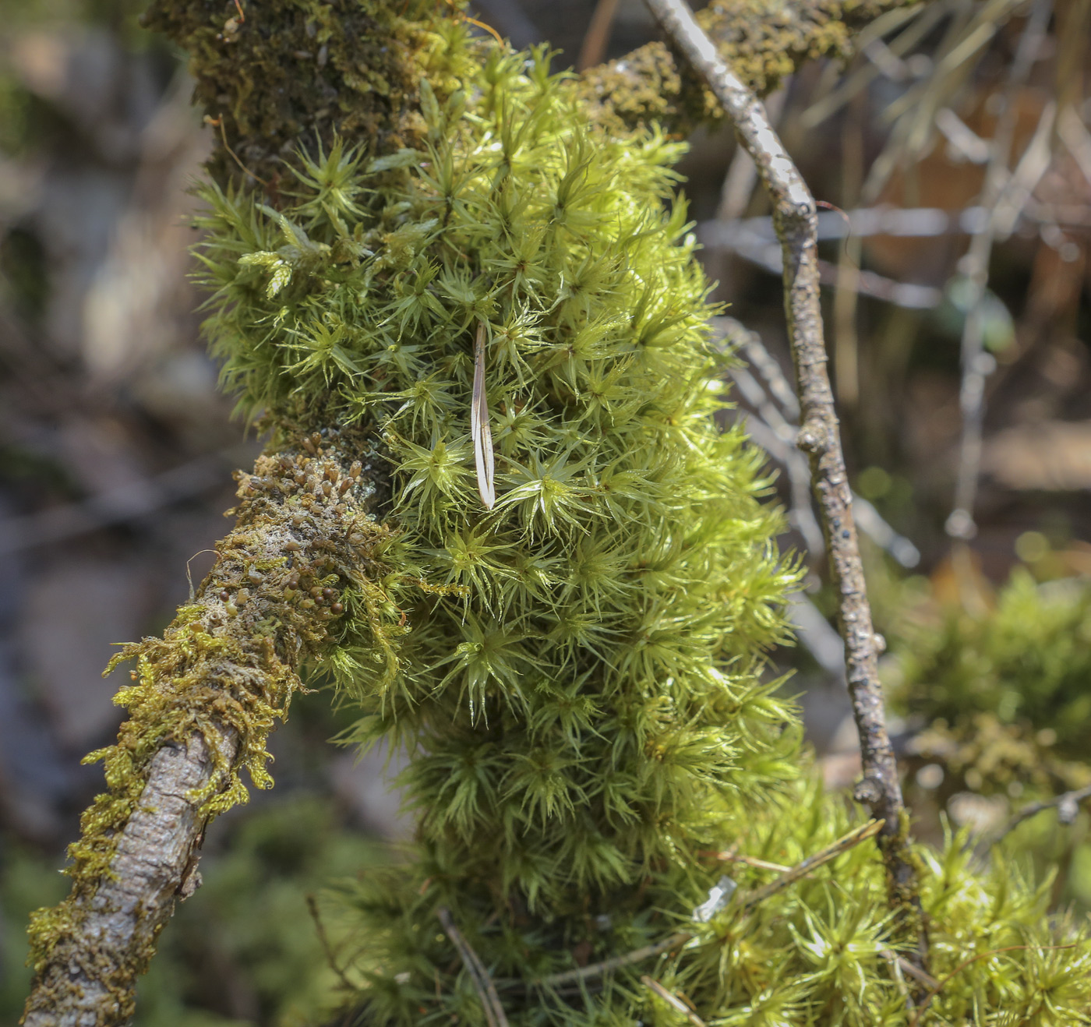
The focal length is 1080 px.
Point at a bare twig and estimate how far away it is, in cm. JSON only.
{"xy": [690, 936], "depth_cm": 17.1}
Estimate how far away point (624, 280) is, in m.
0.15
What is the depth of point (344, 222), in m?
0.15
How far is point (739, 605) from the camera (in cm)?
16.7
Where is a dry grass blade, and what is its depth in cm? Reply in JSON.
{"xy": [481, 425], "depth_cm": 14.8}
